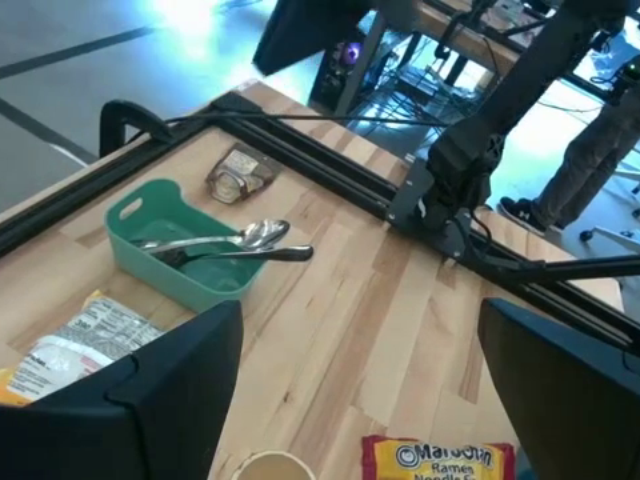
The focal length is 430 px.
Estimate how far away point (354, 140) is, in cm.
77.2
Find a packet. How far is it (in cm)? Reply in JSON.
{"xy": [106, 332], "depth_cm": 35.1}
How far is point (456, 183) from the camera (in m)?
0.57
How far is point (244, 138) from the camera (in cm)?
66.4
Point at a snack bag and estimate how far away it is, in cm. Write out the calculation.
Position in the image: (399, 459)
Edges: (363, 458), (514, 458)
Size in the image = 514 − 363 = 151 px
Actual size ≈ 14.2 cm
Depth = focal length × actual size / size in the image = 430 × 14.2 / 151 = 40.4 cm
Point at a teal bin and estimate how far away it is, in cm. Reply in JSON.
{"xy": [150, 215], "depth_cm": 47.6}
